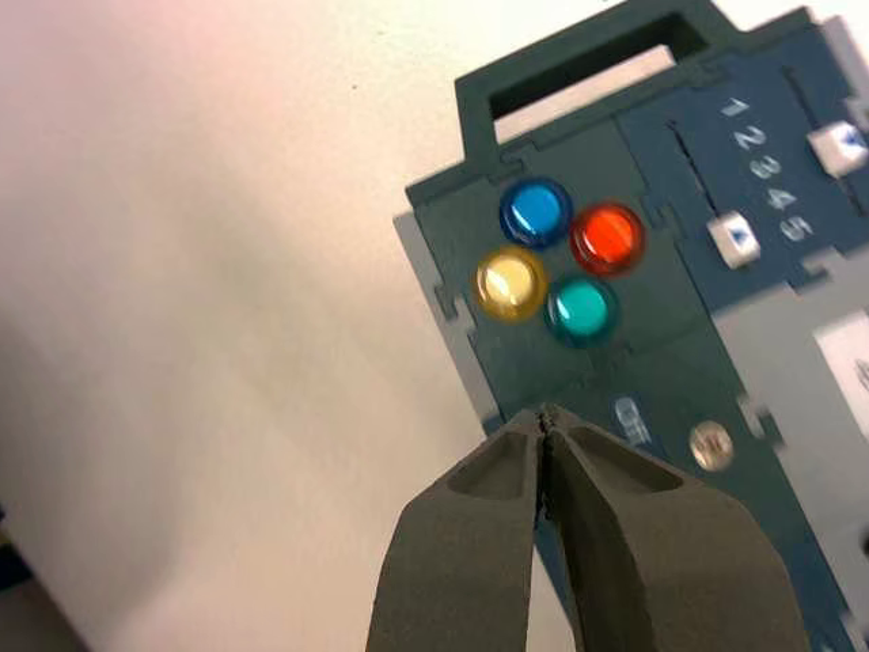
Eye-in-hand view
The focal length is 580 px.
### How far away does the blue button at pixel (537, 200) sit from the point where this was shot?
approximately 0.249 meters

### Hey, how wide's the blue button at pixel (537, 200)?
approximately 0.030 meters

